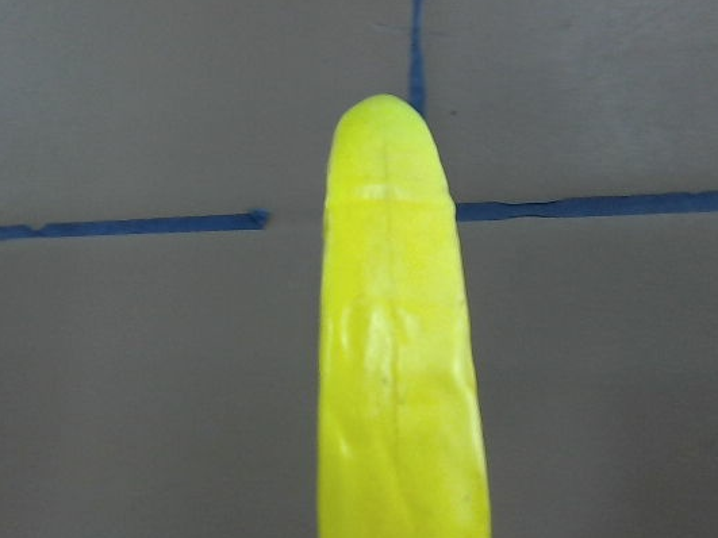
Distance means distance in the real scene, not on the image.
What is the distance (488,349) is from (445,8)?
19.7cm

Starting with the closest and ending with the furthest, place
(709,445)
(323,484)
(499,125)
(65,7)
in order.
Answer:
(323,484) → (709,445) → (499,125) → (65,7)

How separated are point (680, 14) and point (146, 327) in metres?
0.34

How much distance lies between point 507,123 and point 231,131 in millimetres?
168

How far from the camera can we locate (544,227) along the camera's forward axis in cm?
31.7

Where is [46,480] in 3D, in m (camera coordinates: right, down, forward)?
(-0.192, 0.130, 0.379)

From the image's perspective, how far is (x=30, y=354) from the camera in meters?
0.40

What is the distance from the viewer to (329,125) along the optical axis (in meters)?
0.37

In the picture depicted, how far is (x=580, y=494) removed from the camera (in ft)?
0.94

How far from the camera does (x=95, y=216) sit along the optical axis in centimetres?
41.1

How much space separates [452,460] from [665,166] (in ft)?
0.78

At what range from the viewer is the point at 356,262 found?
0.485 ft

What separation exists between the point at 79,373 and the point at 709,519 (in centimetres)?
34.9

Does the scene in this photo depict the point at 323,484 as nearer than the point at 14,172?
Yes

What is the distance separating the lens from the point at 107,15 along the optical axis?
0.45 meters

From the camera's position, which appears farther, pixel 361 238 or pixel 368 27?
pixel 368 27

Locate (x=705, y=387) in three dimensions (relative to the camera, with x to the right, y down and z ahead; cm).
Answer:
(15.3, 5.2, 28.0)

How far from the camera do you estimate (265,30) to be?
399 millimetres

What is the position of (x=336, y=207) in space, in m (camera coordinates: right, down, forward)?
(-0.006, -0.016, 0.159)

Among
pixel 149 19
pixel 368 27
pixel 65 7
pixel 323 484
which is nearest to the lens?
pixel 323 484

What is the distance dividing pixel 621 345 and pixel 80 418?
312 mm

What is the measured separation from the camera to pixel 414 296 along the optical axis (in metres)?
0.14

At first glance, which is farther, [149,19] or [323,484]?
[149,19]
